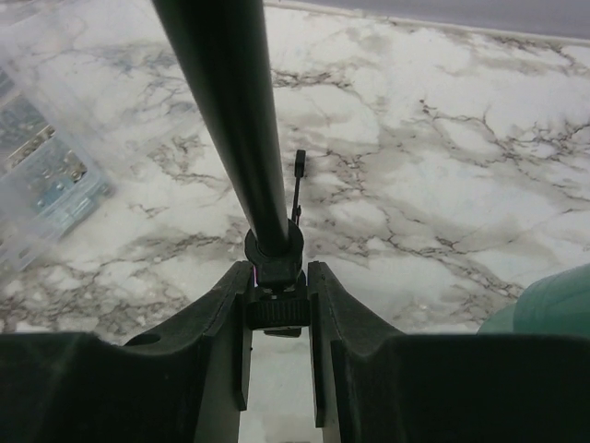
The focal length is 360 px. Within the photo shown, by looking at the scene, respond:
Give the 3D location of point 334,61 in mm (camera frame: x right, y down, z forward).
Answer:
(33, -146, 325)

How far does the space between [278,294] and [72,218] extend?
25.0 cm

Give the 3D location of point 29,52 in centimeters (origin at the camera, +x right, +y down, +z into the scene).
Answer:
(-26.1, -16.6, 34.7)

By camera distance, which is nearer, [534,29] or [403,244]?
[403,244]

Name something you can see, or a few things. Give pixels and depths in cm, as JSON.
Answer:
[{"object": "stand", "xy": [230, 110], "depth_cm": 4.7}]

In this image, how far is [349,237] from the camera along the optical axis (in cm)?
28.1

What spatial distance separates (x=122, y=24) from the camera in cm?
35.1

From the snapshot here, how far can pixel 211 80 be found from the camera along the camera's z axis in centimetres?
4.2

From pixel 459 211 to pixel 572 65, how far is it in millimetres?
171

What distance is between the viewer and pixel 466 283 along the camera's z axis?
0.266 metres

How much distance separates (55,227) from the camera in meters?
0.289

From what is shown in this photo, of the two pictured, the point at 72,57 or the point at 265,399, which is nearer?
the point at 265,399

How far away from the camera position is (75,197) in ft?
0.969

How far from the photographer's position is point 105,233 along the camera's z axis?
11.58 inches

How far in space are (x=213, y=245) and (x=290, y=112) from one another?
0.431ft

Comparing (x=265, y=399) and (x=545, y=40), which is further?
(x=545, y=40)

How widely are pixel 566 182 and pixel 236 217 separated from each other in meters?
0.263

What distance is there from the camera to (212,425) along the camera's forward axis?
7.3cm
